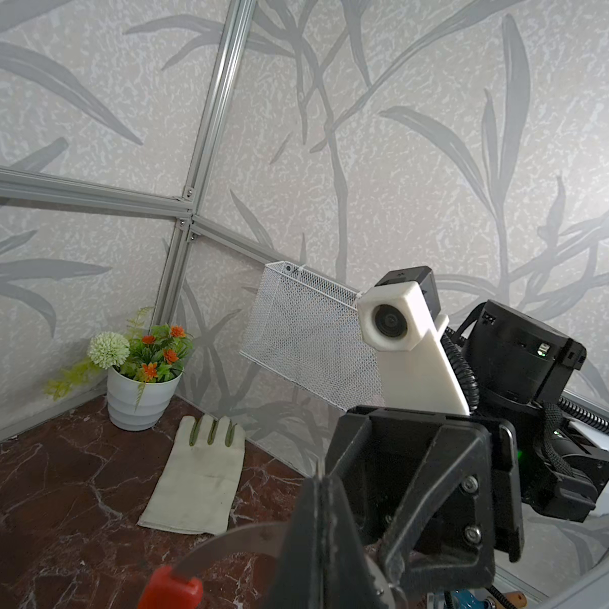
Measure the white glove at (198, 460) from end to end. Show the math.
Real span ≈ 22.6 cm
Opposite edges: (180, 532), (210, 416)
Apparent span = √((210 − 180)² + (532 − 416)²) = 120 px
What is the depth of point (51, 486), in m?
0.504
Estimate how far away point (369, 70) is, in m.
0.635
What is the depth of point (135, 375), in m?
0.619
